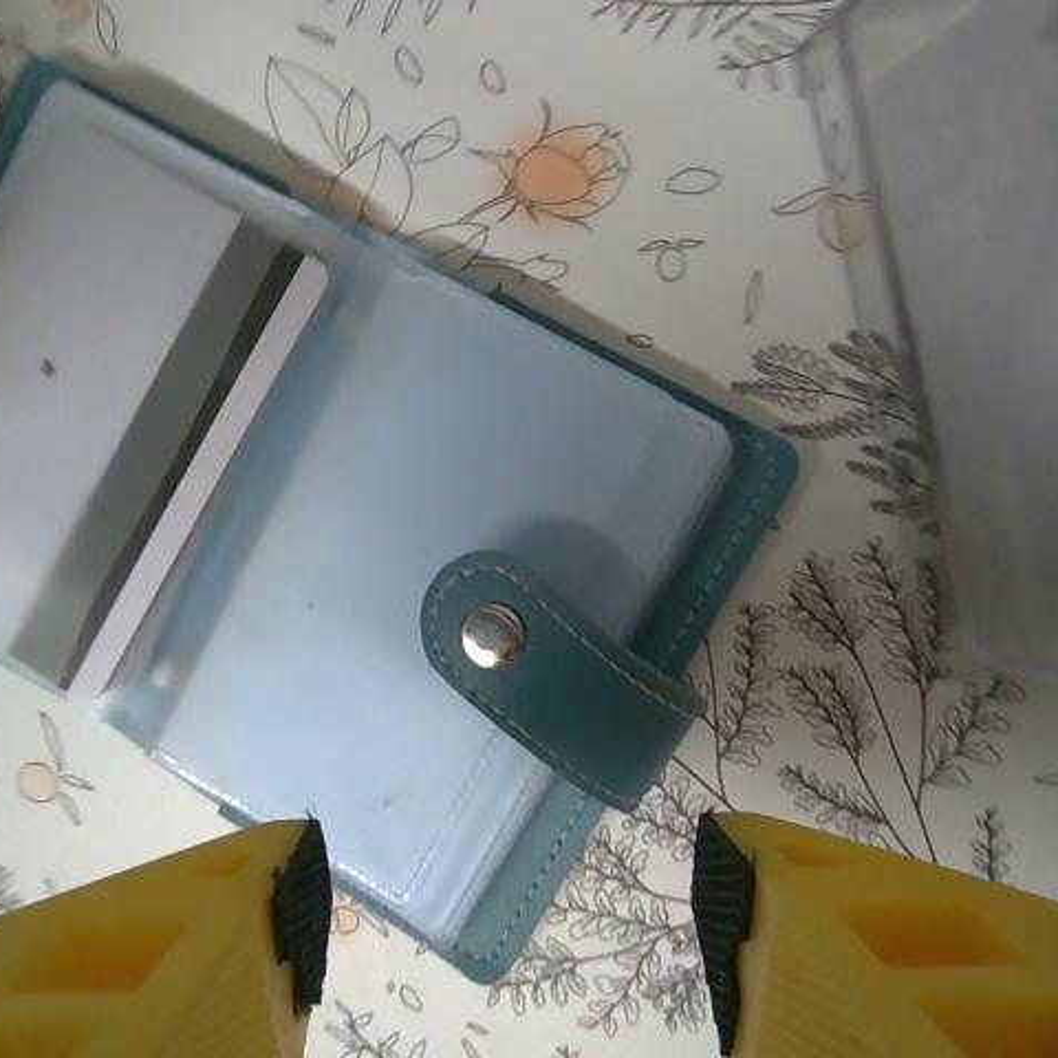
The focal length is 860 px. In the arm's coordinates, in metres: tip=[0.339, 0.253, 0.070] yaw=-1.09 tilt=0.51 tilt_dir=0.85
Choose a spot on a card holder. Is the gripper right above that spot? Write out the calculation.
Card holder: at (386, 552)
Spot straight below the gripper: (557, 777)
Error right in the picture ≈ -0.031 m
Error up in the picture ≈ 0.034 m
Picture right, in the arm's axes = (cos(yaw), sin(yaw)) = (cos(-1.09), sin(-1.09)) = (0.462, -0.887)
Picture up, in the arm's axes = (-sin(yaw), cos(yaw)) = (0.887, 0.462)
Move = error right × picture right + error up × picture up = -0.031 × (0.462, -0.887) + 0.034 × (0.887, 0.462) = (0.016, 0.043) m
New position = tip + move = (0.339, 0.253) + (0.016, 0.043) = (0.355, 0.296) m
Distance to move = √(0.016² + 0.043²) = 0.046 m
Lined up (within 0.02 m)? 0.046 ≥ 0.02, so no
